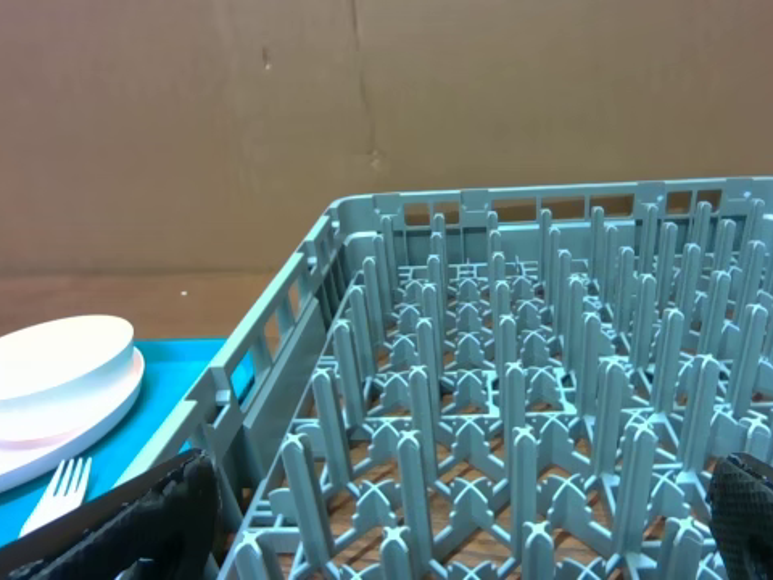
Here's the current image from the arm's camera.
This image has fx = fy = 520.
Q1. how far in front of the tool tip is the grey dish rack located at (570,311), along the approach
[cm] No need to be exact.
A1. I'd say 28 centimeters.

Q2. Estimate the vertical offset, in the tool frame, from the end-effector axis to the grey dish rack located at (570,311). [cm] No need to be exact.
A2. Move 11 centimeters down.

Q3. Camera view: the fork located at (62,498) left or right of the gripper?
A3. The fork located at (62,498)? left.

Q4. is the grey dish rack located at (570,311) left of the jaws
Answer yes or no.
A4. no

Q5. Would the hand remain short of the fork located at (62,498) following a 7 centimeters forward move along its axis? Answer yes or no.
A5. yes

